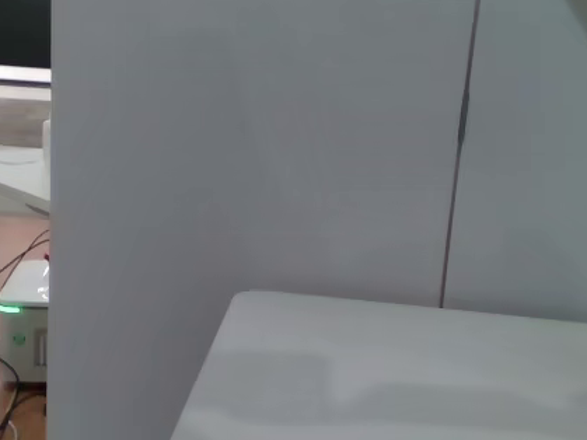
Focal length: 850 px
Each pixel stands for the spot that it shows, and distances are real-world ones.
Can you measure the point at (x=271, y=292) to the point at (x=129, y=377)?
A straight line from the point at (x=271, y=292) to the point at (x=129, y=377) would be 184 mm long.
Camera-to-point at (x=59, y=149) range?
The distance from the camera to the point at (x=59, y=149) is 815 mm.
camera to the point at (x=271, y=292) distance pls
The point at (x=271, y=292) has a depth from the camera of 802 mm.
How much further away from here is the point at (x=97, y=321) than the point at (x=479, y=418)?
Along the optical axis, the point at (x=97, y=321) is offset behind the point at (x=479, y=418) by 274 mm.
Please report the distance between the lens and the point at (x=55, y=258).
From the lens, the point at (x=55, y=258) is about 841 mm away.
